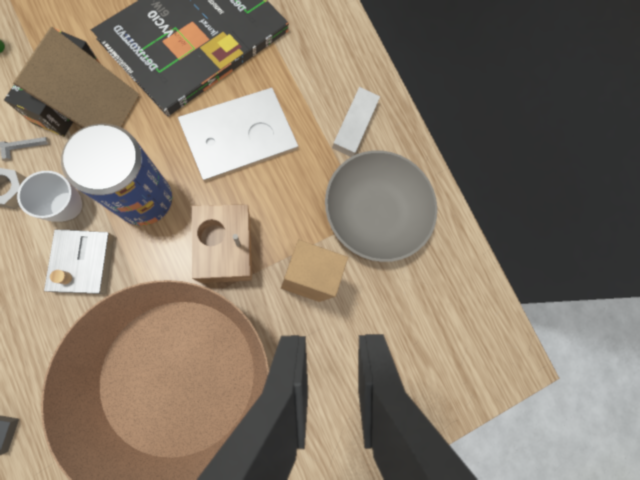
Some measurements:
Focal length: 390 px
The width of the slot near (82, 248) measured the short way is 7 mm.
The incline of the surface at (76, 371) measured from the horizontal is 78 deg.
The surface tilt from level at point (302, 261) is 0 deg.
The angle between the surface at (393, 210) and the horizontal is 0 deg.
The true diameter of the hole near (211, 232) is 29 mm.
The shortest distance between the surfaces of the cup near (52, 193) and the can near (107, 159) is 25 mm.
